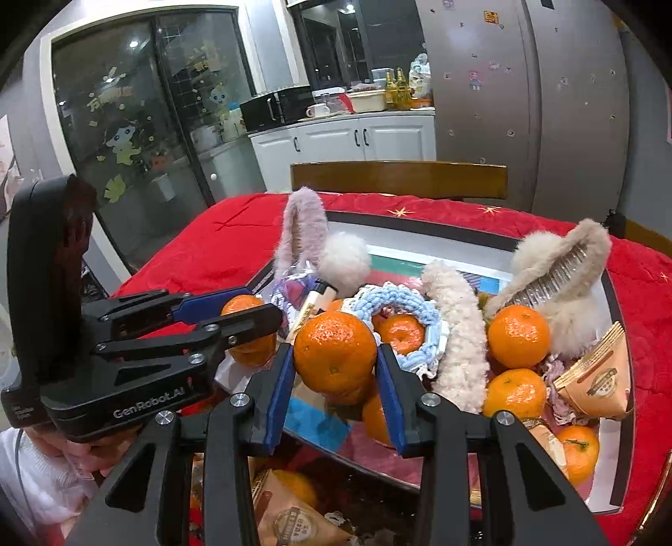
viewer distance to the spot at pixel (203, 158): 148.8 cm
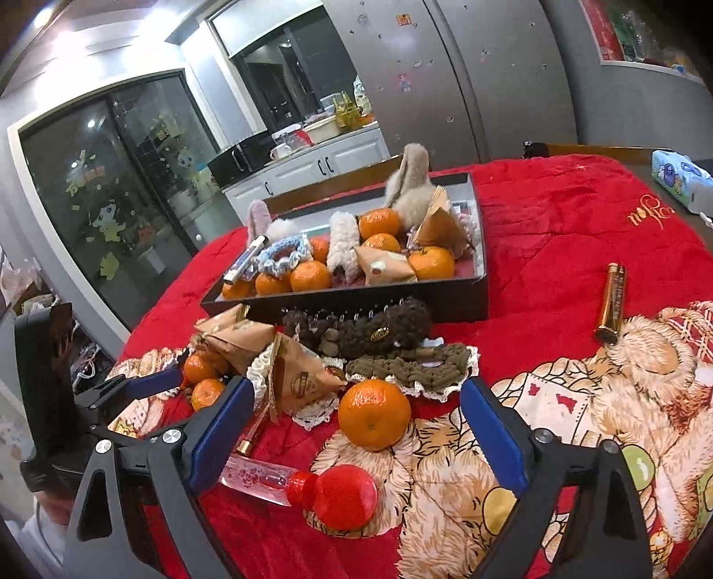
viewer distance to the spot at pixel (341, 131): 147.9 cm
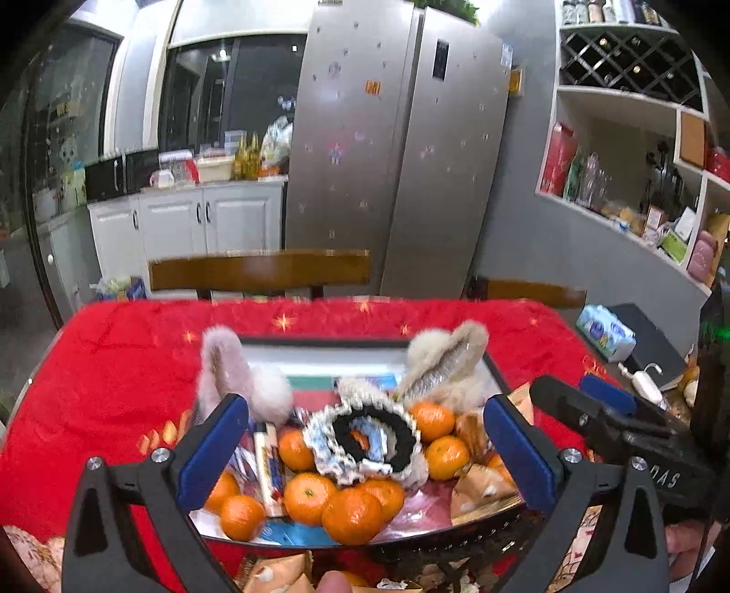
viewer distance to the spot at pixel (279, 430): 21.6 cm
